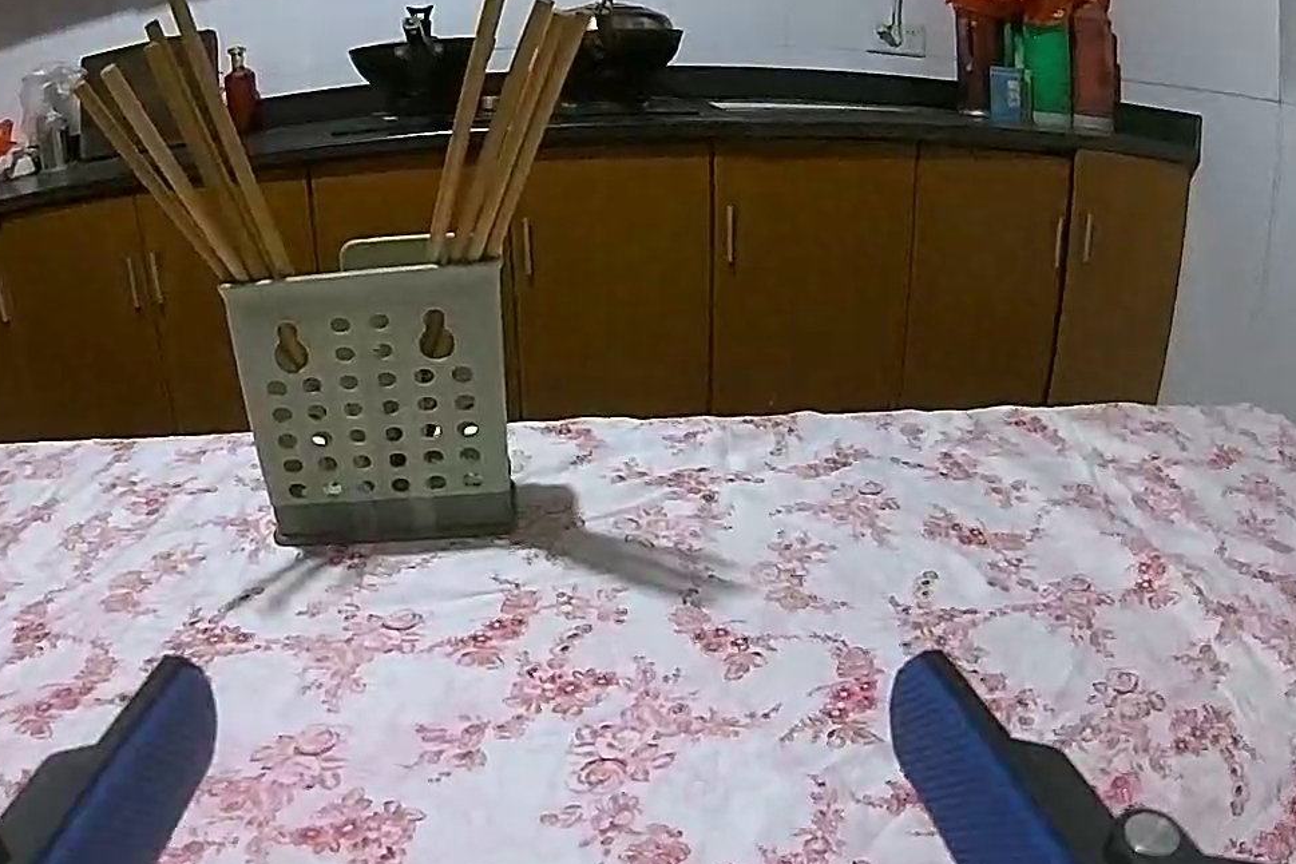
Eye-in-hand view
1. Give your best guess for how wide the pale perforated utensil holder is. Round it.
0.13 m
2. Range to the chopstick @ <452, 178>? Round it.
0.34 m
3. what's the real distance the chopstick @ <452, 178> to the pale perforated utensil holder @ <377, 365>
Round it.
0.10 m
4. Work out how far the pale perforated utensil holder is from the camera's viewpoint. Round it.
0.39 m
